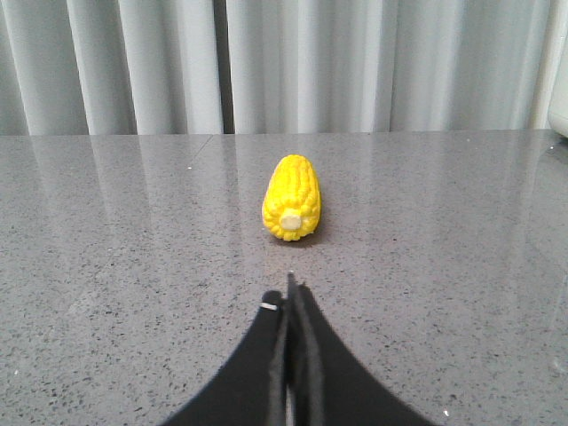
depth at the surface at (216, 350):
25.2 cm
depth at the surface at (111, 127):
79.3 cm
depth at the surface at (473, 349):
24.8 cm
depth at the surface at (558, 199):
45.5 cm
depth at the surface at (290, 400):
9.7 cm
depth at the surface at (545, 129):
74.8 cm
